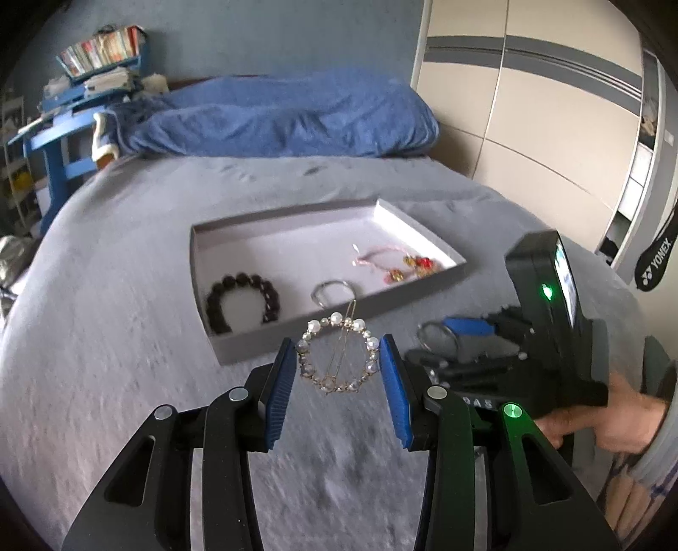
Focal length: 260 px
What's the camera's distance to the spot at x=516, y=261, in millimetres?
117
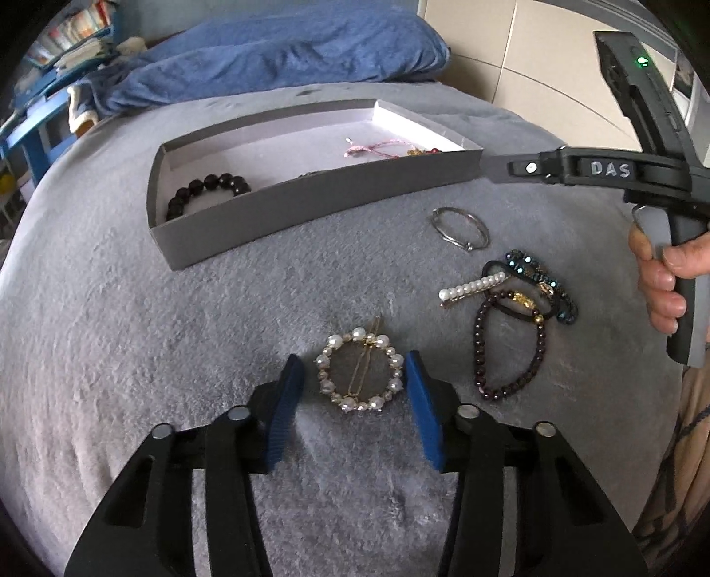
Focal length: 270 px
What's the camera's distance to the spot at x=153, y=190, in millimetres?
157
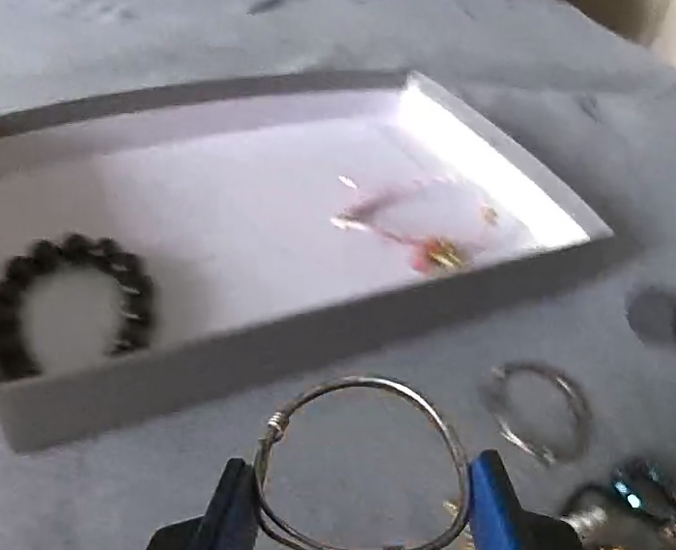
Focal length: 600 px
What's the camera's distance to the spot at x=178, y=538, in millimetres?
90
